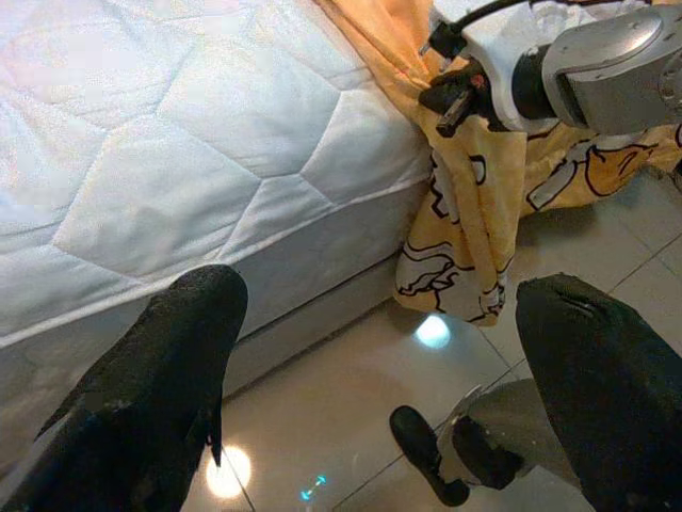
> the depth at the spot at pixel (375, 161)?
Its depth is about 42.8 centimeters.
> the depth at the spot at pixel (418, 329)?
Its depth is about 91.1 centimeters.
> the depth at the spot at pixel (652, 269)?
Its depth is about 108.3 centimeters.
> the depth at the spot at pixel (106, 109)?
Its depth is about 31.3 centimeters.
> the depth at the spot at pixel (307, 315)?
Its depth is about 65.1 centimeters.
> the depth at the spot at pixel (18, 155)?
Its depth is about 28.9 centimeters.
